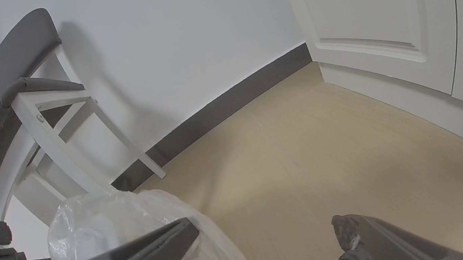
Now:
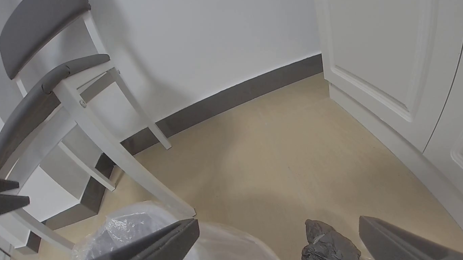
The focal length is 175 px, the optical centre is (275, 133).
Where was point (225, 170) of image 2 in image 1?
[223, 185]
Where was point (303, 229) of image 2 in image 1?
[331, 233]
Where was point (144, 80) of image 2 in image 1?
[126, 108]
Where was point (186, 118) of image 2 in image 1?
[177, 141]
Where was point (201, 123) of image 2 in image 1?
[194, 143]
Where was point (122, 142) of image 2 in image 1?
[116, 182]
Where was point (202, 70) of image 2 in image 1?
[183, 86]
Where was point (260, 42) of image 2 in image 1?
[237, 44]
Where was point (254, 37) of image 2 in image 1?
[230, 39]
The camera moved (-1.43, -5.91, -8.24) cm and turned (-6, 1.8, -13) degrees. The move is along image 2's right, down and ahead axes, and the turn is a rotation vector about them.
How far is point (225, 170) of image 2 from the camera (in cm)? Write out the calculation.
Same point in image 1: (223, 185)
Lens distortion: small
Without the rotation = (223, 185) rotated by (6, -1.8, 13) degrees = (210, 153)
Shift in y = 153 - 170 = -17 px
Pixels from centre = 153 - 133 = 20 px
Depth = (focal length * move down - pixels from centre * move ahead) / shift = (175 * (-5.91) - 20 * (-8.24)) / (-17) = (-1034.25 - (-164.8)) / (-17) = -869.45 / (-17) = 51.1 cm
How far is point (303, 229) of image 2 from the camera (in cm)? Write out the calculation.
Same point in image 1: (331, 233)
Lens distortion: too large to triangulate
Depth ≈ 34.0 cm
